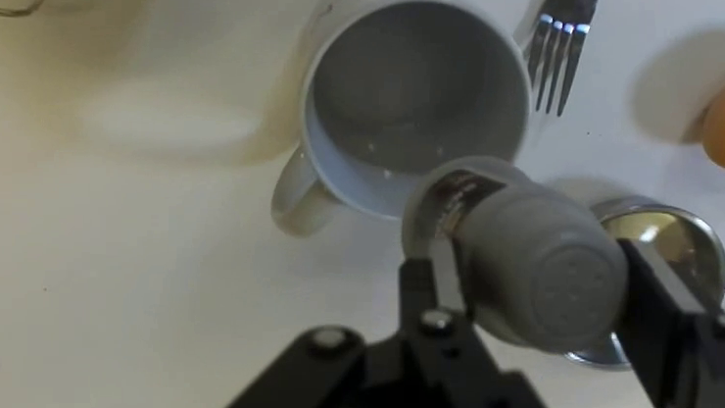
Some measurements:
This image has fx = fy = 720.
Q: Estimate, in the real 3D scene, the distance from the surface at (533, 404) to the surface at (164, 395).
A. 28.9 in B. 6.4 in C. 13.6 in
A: C
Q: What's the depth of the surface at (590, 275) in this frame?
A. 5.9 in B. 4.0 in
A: A
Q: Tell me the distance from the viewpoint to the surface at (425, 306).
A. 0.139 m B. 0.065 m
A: A
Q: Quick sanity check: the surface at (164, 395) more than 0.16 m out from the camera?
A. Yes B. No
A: A
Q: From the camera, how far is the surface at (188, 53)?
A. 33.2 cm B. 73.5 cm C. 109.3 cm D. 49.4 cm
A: A
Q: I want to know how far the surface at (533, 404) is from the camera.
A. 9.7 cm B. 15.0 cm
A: A
